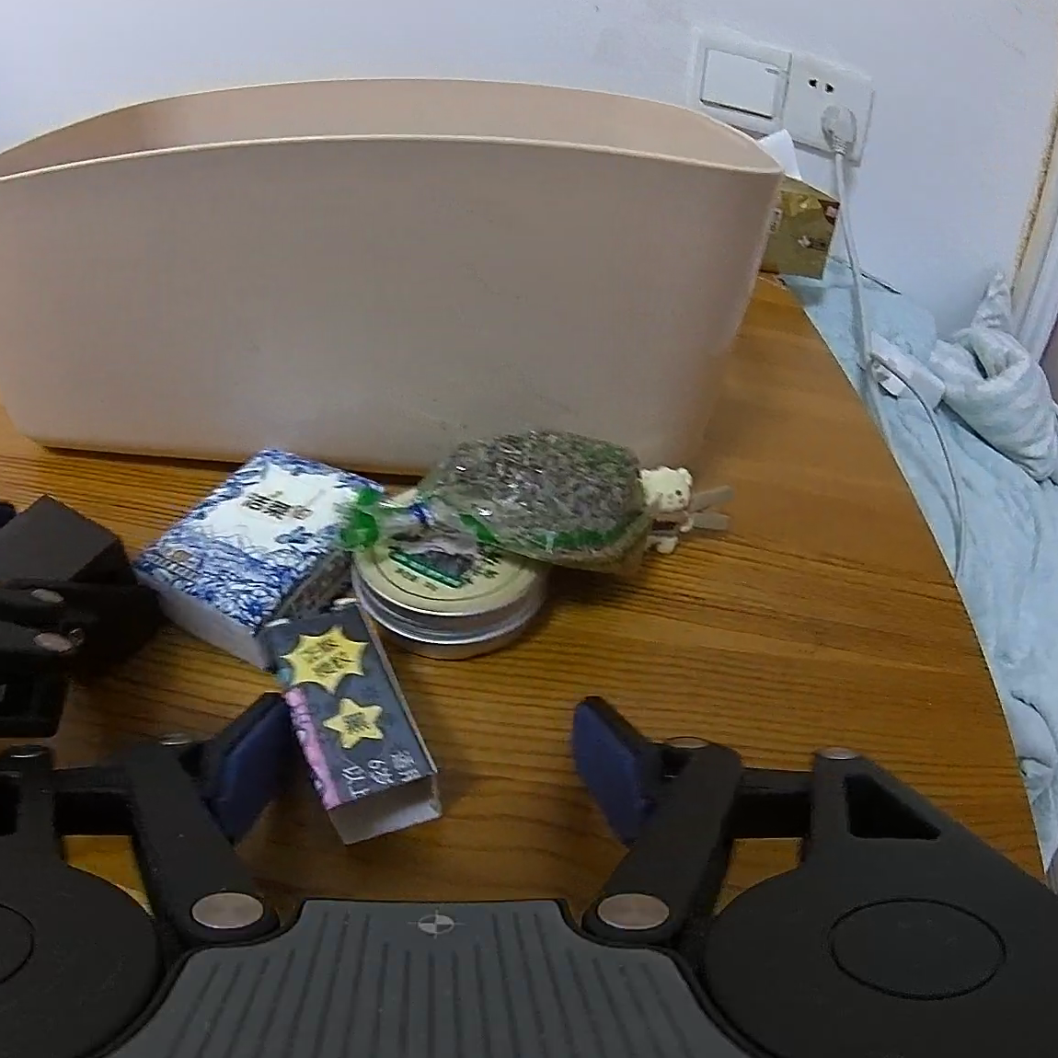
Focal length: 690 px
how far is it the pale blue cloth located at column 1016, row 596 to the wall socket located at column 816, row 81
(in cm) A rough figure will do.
around 46 cm
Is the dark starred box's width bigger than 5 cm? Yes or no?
no
